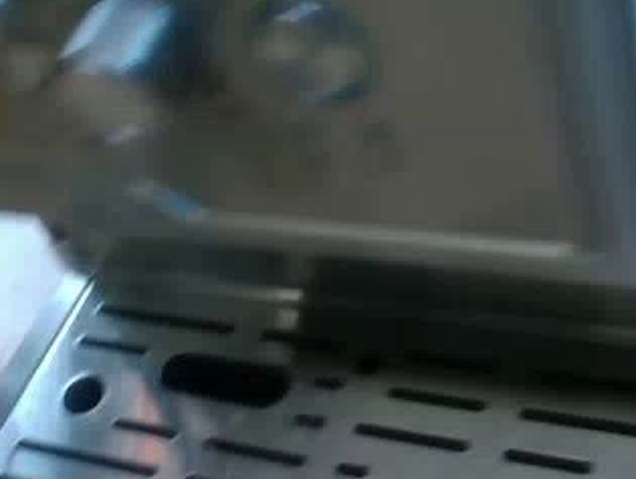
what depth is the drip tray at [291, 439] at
43 cm.
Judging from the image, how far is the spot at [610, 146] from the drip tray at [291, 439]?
27 cm.
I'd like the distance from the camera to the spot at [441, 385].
42 cm.
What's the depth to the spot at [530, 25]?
17 cm.
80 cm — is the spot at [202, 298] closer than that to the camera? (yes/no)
Yes.
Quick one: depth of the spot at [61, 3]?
21 cm.
